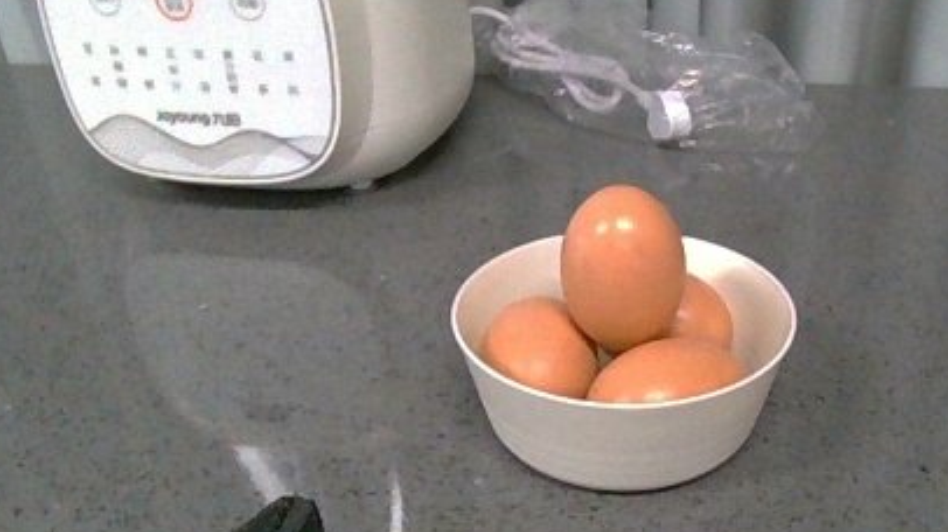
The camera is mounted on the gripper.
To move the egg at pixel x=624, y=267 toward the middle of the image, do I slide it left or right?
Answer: left
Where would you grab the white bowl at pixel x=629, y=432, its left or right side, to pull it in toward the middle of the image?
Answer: left
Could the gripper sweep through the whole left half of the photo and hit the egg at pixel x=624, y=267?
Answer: no
